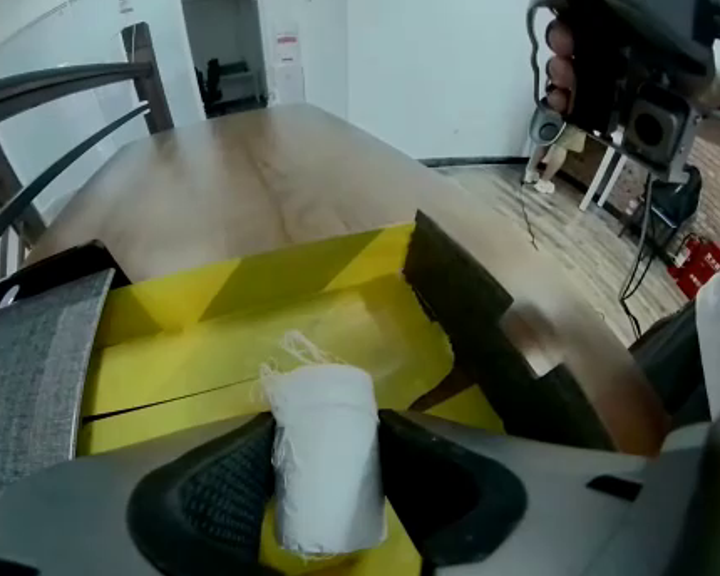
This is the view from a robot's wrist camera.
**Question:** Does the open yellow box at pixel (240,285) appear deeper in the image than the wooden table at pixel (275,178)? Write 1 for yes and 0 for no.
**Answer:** 0

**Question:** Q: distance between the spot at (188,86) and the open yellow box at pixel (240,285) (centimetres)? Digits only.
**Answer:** 396.9

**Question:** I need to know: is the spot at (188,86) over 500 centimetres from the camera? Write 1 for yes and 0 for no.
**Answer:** 0

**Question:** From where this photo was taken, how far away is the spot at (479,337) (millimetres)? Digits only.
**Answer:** 146

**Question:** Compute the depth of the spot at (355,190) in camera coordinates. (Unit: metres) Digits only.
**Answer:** 0.304

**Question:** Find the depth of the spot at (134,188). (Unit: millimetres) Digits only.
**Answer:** 305

